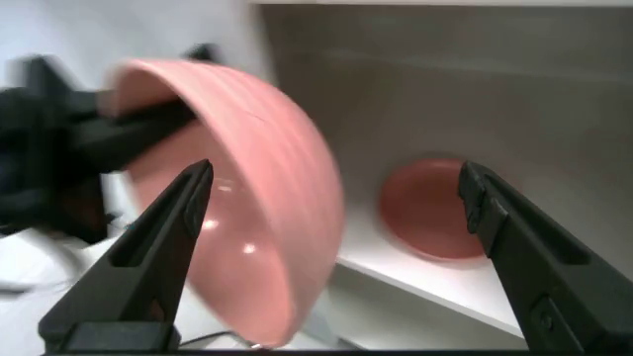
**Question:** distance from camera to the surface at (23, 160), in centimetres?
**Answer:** 14.6

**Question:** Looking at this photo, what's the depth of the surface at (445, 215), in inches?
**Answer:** 15.0

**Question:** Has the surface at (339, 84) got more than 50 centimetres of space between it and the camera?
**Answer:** yep

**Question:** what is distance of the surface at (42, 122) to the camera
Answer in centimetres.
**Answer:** 15.2

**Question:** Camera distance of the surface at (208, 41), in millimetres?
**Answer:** 224

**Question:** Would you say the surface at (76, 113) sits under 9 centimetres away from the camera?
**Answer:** nope

